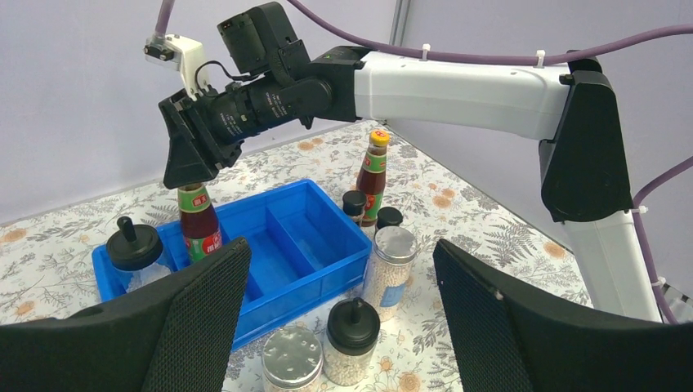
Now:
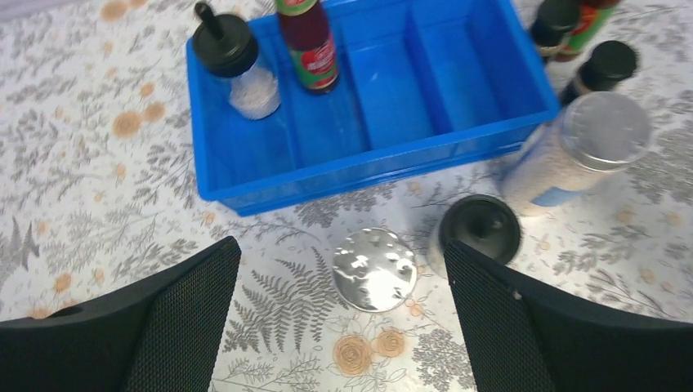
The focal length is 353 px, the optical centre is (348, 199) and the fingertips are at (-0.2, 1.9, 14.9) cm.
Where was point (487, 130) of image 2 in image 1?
[337, 265]
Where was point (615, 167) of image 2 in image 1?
[409, 261]
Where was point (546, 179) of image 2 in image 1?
[381, 283]
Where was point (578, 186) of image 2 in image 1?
[398, 281]
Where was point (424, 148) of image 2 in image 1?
[300, 285]
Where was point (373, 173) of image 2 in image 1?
[265, 321]
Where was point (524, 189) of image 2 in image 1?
[373, 298]
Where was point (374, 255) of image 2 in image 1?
[292, 346]
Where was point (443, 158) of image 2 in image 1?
[315, 296]
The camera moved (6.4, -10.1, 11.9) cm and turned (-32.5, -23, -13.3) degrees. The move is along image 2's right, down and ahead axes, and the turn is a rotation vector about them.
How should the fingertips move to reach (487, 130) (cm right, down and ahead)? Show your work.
Same point in image 1: (337, 265)
Lens distortion: small
With the camera's turn undone = (337, 265) rotated by (32.5, 23, 13.3) degrees = (501, 67)
Shift in y = 67 − 130 = -63 px
Pixels from centre = 67 − 199 = -132 px
Depth = (focal length × move down − pixels from centre × move ahead) / shift = (353 × (-10.1) − (-132) × 11.9) / (-63) = (-3565.3 − (-1570.8)) / (-63) = -1994.5 / (-63) = 31.7 cm
Right of the camera ≈ 12.6 cm
Down from the camera ≈ -6.3 cm
From the fingertips = (right, down, depth) − fingertips = (12.6, -6.3, 31.7) − (-0.2, 1.9, 14.9) = (12.8, -8.2, 16.8) cm
Between the fingers? no
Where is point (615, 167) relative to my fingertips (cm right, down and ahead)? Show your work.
Same point in image 1: (409, 261)
Lens distortion: small
With the camera's turn undone = (409, 261) rotated by (32.5, 23, 13.3) degrees = (593, 80)
Shift in y = 80 − 167 = -87 px
Pixels from centre = 80 − 199 = -119 px
Depth = (focal length × move down − pixels from centre × move ahead) / shift = (353 × (-10.1) − (-119) × 11.9) / (-87) = (-3565.3 − (-1416.1)) / (-87) = -2149.2 / (-87) = 24.7 cm
Right of the camera ≈ 19.0 cm
Down from the camera ≈ -2.3 cm
From the fingertips = (right, down, depth) − fingertips = (19.0, -2.3, 24.7) − (-0.2, 1.9, 14.9) = (19.2, -4.2, 9.8) cm
Between the fingers? no
